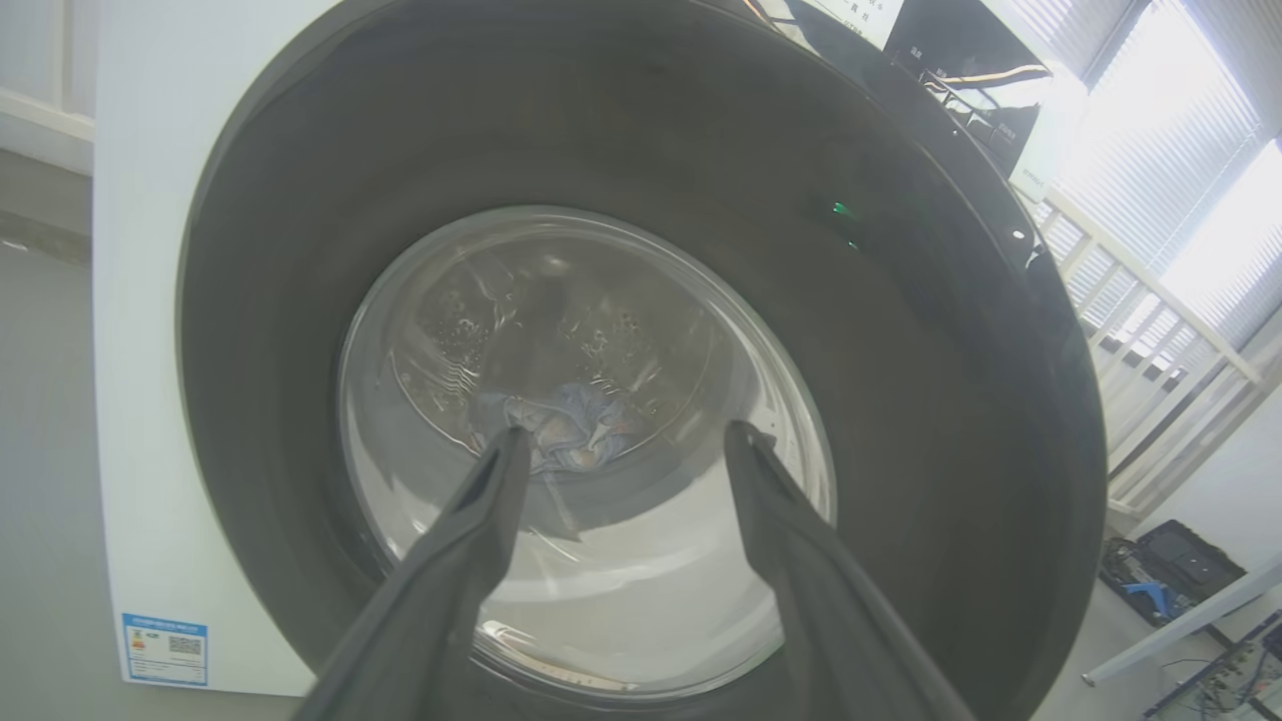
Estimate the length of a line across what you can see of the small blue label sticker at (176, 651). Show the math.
Actual size ~ 6.8 cm
Opposite edges: (126, 646), (207, 655)
Size in the image = sqrt((207 - 126)**2 + (655 - 646)**2) = 81 px
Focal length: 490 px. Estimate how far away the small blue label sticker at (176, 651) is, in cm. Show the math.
Depth = focal length * actual size / size in the image = 490 * 6.8 / 81 = 41.1 cm
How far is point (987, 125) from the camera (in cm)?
33.3
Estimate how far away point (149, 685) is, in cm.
45.0
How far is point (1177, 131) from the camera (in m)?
1.35
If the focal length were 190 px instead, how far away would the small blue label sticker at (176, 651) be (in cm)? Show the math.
Depth = focal length * actual size / size in the image = 190 * 6.8 / 81 = 16.0 cm
